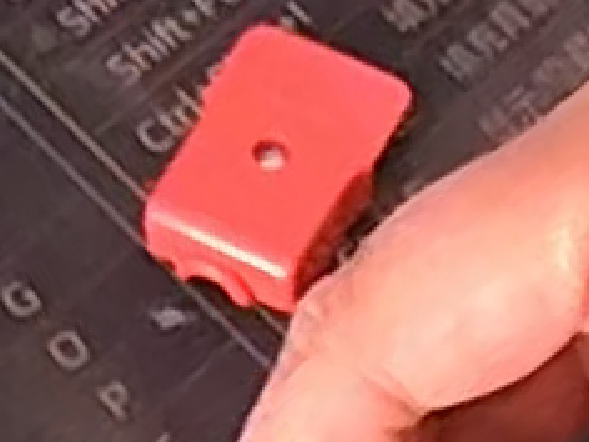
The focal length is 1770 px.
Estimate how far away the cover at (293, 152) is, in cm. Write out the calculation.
Endpoints: (337, 49), (212, 286)
True size ≈ 4.1 cm
Size in pixels = sqrt((337 - 212)^2 + (286 - 49)^2) = 268 px
Depth = focal length * true size / size in pixels = 1770 * 4.1 / 268 = 27.1 cm
